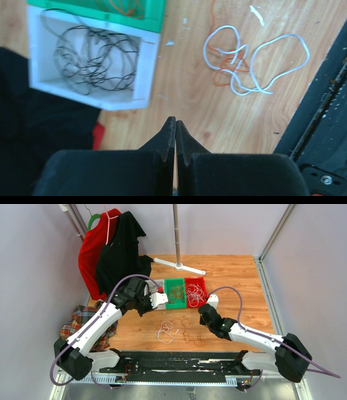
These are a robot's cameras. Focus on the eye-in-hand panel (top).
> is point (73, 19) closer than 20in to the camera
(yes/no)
Yes.
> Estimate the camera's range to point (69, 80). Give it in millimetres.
306mm.
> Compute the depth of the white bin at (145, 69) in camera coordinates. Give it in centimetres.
27.2cm.
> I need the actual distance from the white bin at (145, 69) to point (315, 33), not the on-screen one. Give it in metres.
0.250m.
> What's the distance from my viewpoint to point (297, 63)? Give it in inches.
10.2in.
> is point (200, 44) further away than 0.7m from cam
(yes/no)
No.
